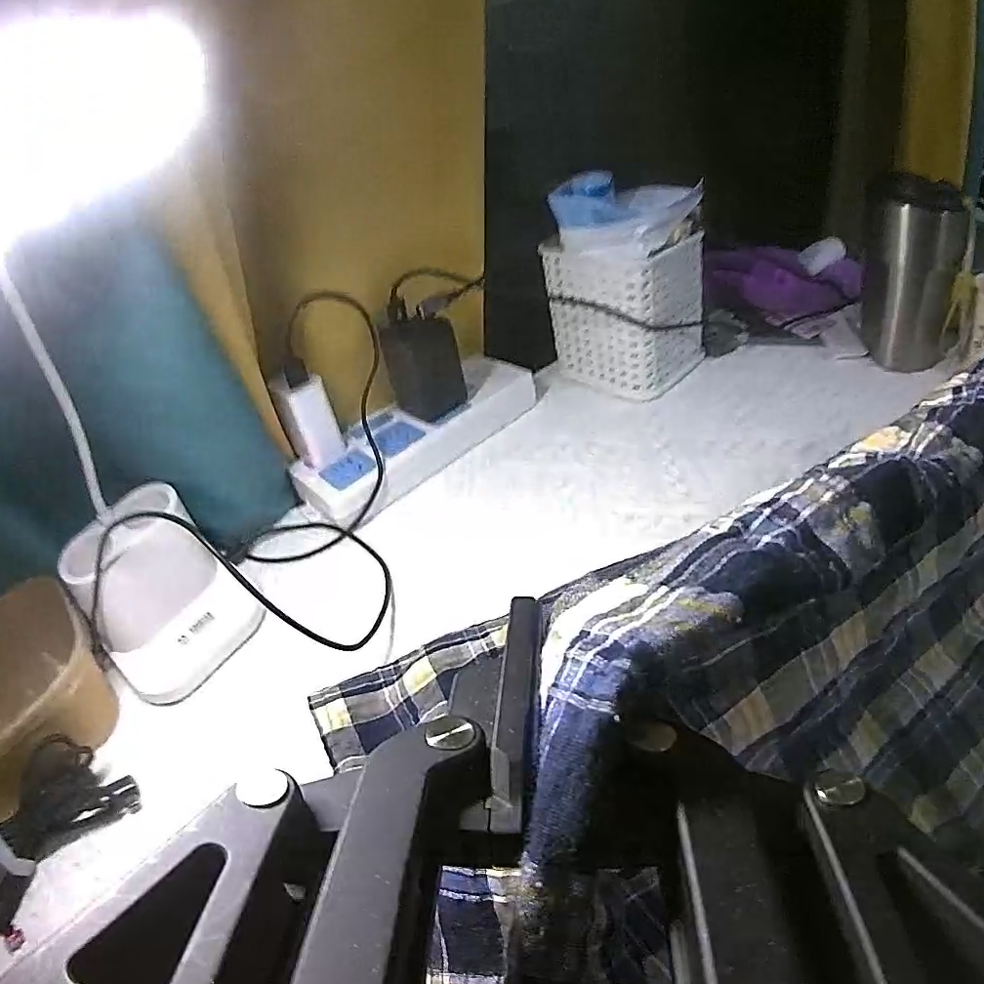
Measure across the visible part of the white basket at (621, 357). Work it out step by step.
True span: about 12.0 cm
Edge pixels: (552, 324), (700, 314)
Span in pixels = sqrt((700 - 552)^2 + (324 - 314)^2) = 148 px
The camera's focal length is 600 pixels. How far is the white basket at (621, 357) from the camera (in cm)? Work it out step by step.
Distance from the camera = focal length * true span / span in pixels = 600 * 12.0 / 148 = 48.6 cm
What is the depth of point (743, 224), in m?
0.663
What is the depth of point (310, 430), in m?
0.378
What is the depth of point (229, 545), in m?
0.359
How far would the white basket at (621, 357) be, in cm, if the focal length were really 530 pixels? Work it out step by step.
Distance from the camera = focal length * true span / span in pixels = 530 * 12.0 / 148 = 43.0 cm
